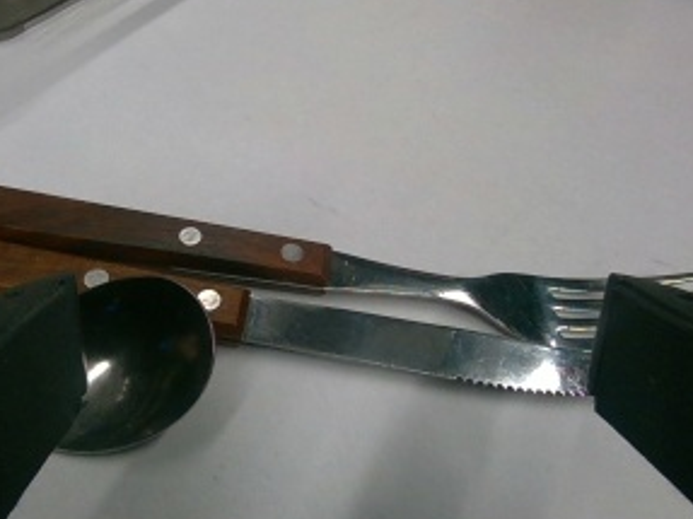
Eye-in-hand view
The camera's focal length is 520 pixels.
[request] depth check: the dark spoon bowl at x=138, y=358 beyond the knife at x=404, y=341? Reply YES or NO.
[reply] NO
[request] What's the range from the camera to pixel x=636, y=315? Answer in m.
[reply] about 0.075m
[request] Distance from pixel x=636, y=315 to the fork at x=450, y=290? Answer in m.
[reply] about 0.074m
